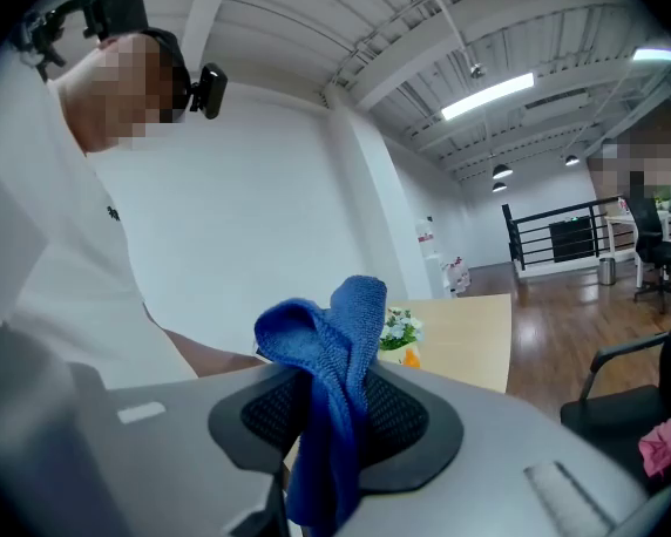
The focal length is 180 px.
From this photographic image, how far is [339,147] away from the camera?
1522 mm

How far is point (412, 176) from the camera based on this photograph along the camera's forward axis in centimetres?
264.3

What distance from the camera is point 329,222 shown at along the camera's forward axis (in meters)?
1.338

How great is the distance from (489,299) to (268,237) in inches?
48.67

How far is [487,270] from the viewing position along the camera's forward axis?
3.456 metres

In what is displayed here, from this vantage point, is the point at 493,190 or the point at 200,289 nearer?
the point at 200,289

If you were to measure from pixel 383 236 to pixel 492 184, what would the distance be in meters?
5.448

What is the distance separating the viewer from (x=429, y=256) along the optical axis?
196.8 centimetres

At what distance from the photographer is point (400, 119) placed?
2202 millimetres

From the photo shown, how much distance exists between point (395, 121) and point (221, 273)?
10.303 feet

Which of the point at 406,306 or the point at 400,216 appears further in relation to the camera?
the point at 400,216

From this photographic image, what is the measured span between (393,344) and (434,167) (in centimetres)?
467.2

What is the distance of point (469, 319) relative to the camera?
1.985 feet

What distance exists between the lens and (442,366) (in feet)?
1.420

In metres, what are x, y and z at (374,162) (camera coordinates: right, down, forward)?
(0.357, -0.977, 1.471)

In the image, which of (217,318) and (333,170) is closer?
(217,318)

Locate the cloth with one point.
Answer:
[330,364]

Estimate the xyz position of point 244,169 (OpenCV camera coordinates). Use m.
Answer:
(-0.573, -0.628, 0.970)
